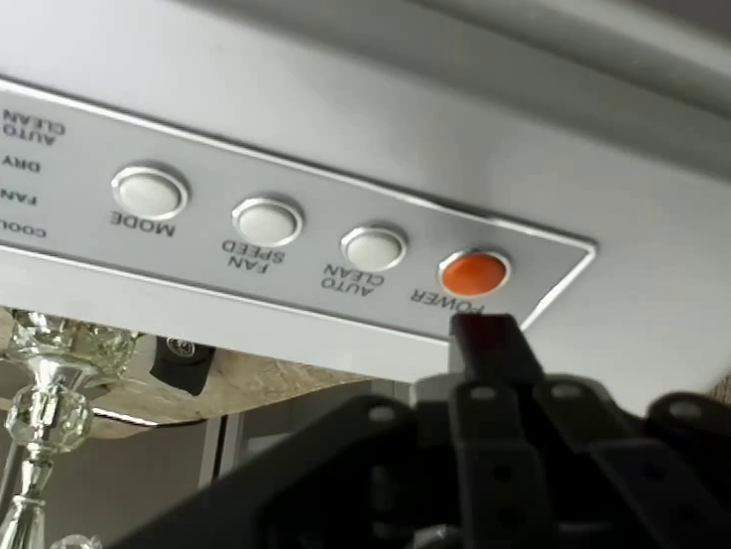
How far is pixel (132, 22) from pixel (648, 105) (centimetres)?
approximately 10.4 centimeters
Check whether the camera can see an orange power button.
yes
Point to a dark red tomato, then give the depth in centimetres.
no dark red tomato visible
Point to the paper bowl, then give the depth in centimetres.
no paper bowl in this image
How much distance separates the camera from pixel (139, 385) (centimetres)?
approximately 98.1 centimeters
